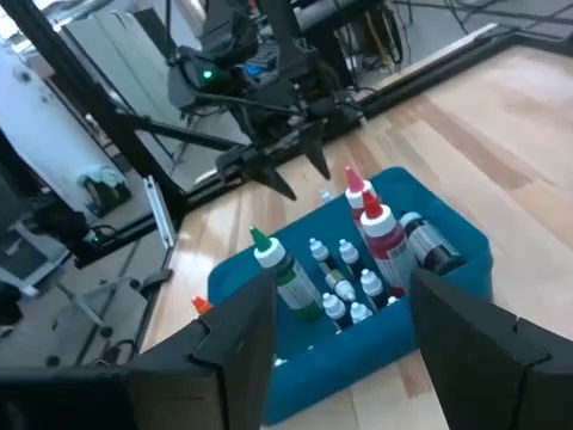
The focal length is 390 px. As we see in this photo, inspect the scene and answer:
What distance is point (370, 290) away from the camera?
1.150 feet

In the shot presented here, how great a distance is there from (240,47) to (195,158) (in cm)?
353.5

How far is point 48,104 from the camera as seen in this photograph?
150.15 inches

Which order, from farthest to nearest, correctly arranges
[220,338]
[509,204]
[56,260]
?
[56,260] > [509,204] > [220,338]

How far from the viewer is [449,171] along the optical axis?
493mm

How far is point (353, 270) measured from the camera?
409mm

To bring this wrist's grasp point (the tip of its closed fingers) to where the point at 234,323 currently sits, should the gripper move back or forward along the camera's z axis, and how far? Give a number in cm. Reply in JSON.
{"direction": "back", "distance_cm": 3.4}

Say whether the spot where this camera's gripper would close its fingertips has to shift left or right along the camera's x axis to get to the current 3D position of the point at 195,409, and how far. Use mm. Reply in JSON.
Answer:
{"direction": "left", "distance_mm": 28}

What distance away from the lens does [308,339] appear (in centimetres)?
38.5

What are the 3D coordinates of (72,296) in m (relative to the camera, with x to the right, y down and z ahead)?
(-1.375, 0.527, 2.563)

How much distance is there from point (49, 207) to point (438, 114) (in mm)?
786

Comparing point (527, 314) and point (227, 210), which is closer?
point (527, 314)

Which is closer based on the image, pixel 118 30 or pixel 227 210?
pixel 227 210

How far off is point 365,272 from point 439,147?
29.2cm

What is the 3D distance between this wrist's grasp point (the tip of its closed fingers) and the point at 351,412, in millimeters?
246

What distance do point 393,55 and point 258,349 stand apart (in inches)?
73.02

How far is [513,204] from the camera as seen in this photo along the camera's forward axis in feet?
1.290

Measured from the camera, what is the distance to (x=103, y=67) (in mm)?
4281

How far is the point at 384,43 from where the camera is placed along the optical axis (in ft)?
5.665

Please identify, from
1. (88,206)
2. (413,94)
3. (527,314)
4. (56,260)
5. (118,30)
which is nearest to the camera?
(527,314)

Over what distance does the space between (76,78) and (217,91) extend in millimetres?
350

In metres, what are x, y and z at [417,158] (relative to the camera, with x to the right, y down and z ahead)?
(0.190, -0.082, 0.554)

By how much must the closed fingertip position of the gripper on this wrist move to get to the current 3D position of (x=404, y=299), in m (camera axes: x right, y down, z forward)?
(0.071, 0.043, 0.174)

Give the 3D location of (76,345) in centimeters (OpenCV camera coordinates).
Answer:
(-123.2, 77.2, 234.3)

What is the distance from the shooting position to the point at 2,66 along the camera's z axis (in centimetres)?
361.0

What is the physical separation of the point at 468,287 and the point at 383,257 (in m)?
0.072

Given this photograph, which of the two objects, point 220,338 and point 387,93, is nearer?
point 220,338
